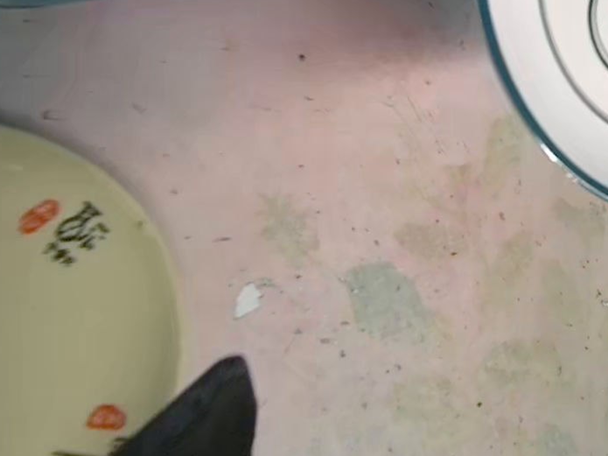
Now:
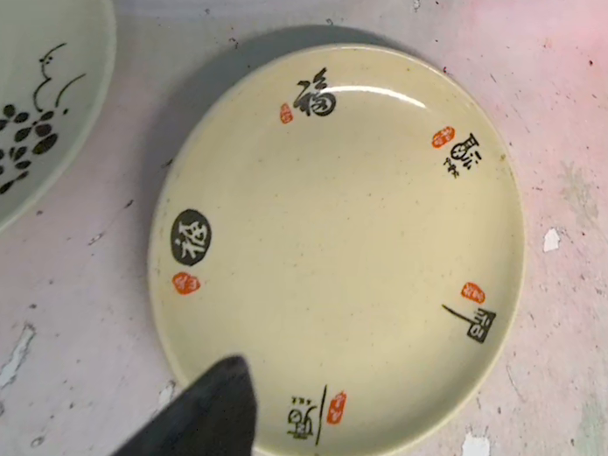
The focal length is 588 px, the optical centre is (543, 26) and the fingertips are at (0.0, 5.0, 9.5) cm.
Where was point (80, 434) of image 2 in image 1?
out of view
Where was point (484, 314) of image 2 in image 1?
[125, 442]
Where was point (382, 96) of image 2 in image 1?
out of view
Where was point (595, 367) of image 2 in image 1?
[322, 435]
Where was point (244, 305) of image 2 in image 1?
out of view
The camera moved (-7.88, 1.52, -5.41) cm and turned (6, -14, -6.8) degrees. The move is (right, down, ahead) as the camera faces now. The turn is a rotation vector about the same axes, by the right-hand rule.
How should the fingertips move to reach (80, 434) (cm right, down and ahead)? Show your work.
Same point in image 1: out of view, so can't triangulate
Estimated depth ≈ 18.5 cm
Right of the camera ≈ -14.6 cm
Down from the camera ≈ 12.0 cm
Offset = (right, down, depth) − fingertips = (-14.6, 12.0, 18.5) − (0.0, 5.0, 9.5) = (-14.6, 7.0, 9.0) cm
Would closing now pinch that exact spot? no
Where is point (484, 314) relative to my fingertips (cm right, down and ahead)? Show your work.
Same point in image 1: (125, 442)
Lens distortion: small
Without the rotation = (125, 442) rotated by (-6, 14, 6.8) degrees = (247, 431)
Parallax in x = 247 − 484 = -237 px
Pixels from centre = 247 − 543 = -296 px
Depth = (focal length × move right − pixels from centre × move ahead) / parallax = (588 × (-7.88) − (-296) × (-5.41)) / (-237) = (-4633.44 − 1601.36) / (-237) = -6234.8 / (-237) = 26.3 cm
Right of the camera ≈ -2.6 cm
Down from the camera ≈ 12.0 cm
Offset = (right, down, depth) − fingertips = (-2.6, 12.0, 26.3) − (0.0, 5.0, 9.5) = (-2.6, 7.0, 16.8) cm
Would closing now pinch that exact spot? no
